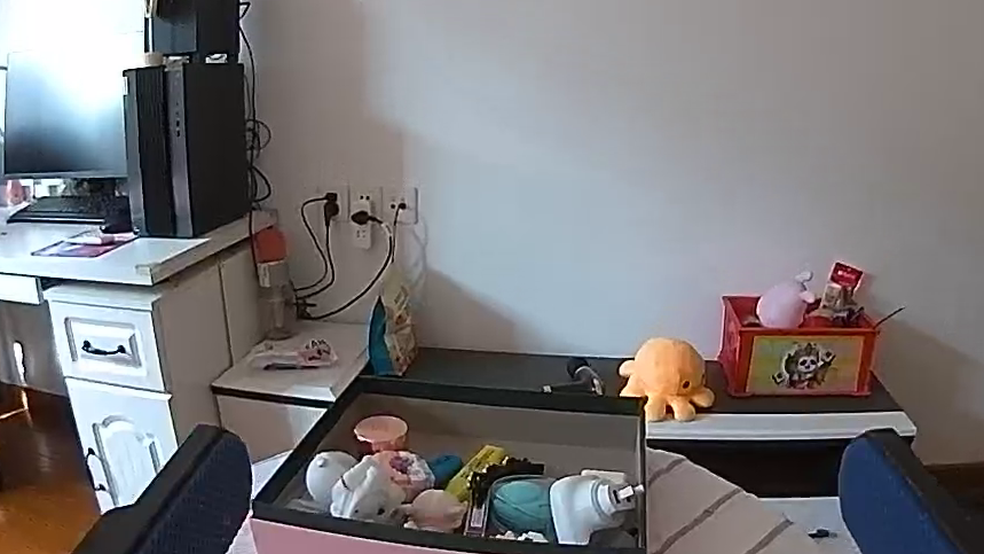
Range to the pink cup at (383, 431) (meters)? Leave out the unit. 0.577
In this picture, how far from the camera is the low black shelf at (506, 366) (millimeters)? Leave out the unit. 1625
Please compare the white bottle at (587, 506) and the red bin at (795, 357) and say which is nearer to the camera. white bottle
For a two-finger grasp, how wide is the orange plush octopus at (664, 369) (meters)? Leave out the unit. 0.173
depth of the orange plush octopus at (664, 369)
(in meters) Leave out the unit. 1.391
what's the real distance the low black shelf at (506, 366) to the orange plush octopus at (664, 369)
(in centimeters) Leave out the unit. 40.5
